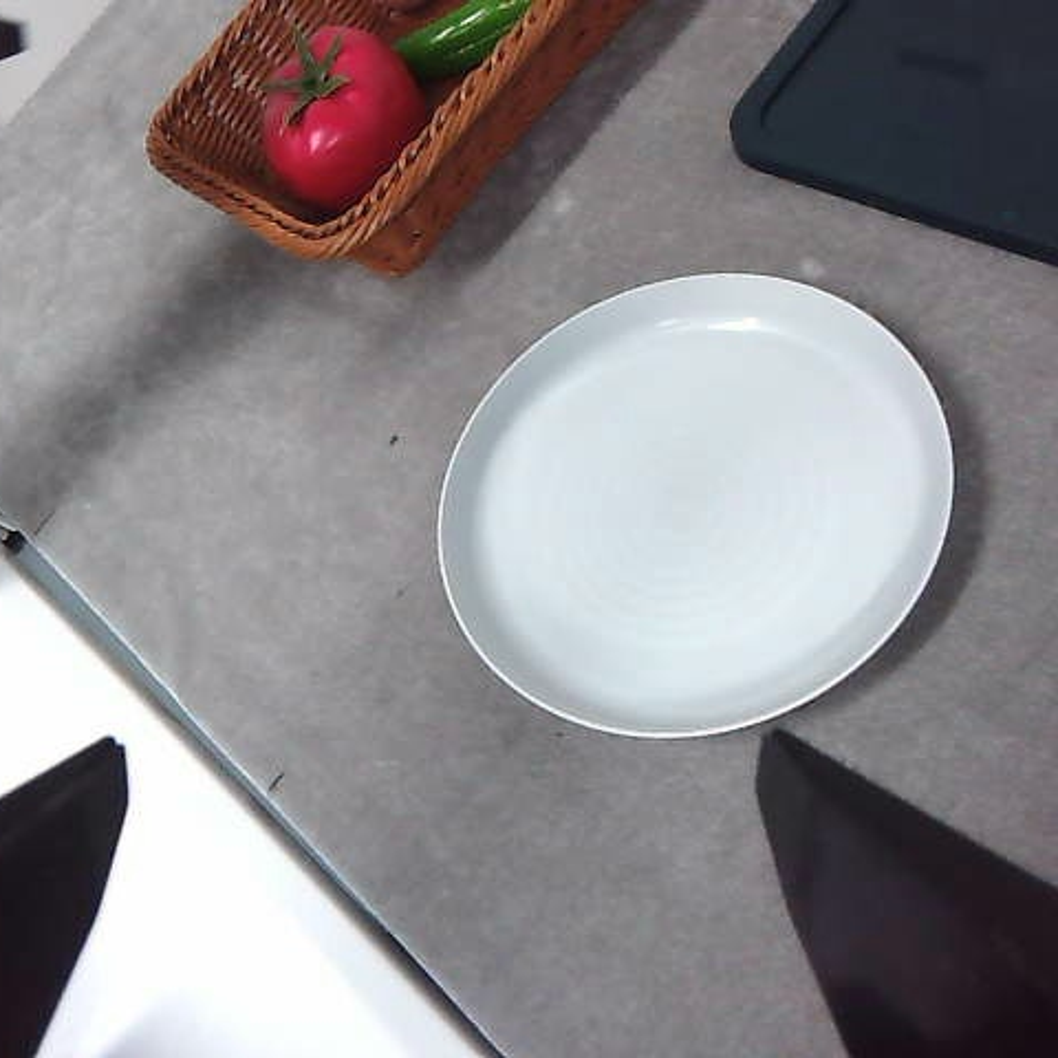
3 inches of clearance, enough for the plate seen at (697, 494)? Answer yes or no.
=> No.
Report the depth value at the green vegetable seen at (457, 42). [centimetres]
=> 49.2 centimetres.
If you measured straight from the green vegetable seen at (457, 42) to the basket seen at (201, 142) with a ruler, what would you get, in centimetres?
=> 15.6 centimetres.
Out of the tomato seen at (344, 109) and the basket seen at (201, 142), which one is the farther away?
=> The basket.
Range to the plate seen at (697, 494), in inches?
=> 14.6 inches.
